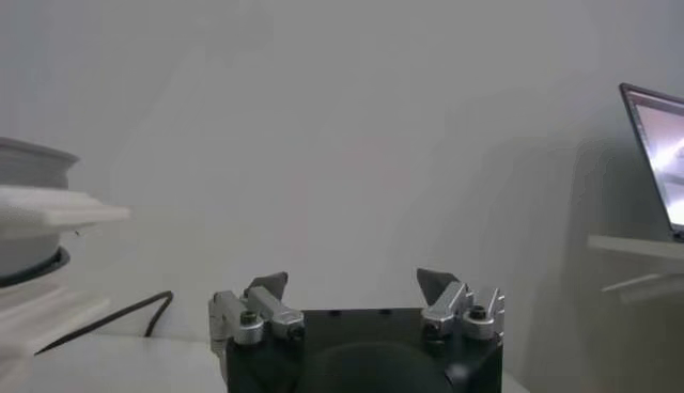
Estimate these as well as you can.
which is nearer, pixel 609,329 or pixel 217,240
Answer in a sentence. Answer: Looking at pixel 609,329 and pixel 217,240, the camera sits closer to pixel 217,240.
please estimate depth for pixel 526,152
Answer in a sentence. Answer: The z-distance from the camera to pixel 526,152 is 60.6 centimetres.
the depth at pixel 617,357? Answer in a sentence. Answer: The camera's distance to pixel 617,357 comes out to 64.1 centimetres.
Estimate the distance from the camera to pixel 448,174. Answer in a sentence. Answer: The depth of pixel 448,174 is 57.8 centimetres.
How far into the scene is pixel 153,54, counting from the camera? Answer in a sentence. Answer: The photo places pixel 153,54 at a depth of 49.7 centimetres.
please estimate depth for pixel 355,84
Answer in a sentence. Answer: The z-distance from the camera to pixel 355,84 is 54.7 centimetres.
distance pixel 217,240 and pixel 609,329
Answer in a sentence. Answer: The direct distance between pixel 217,240 and pixel 609,329 works out to 70.6 centimetres.
